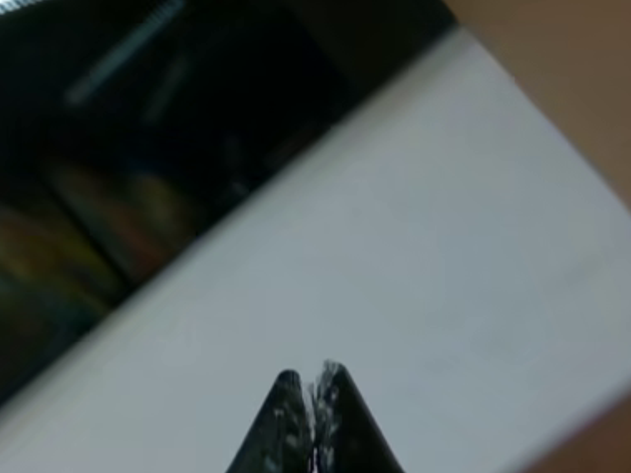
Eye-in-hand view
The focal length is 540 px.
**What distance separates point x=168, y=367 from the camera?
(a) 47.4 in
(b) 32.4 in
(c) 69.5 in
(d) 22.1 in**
d

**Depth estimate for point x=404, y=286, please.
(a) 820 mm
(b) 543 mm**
b

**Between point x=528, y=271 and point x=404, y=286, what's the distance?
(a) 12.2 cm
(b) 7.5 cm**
a

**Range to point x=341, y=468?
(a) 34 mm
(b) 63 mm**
b

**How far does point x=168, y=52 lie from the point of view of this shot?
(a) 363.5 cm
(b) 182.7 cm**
b

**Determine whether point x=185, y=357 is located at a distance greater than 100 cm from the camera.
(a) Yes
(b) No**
b

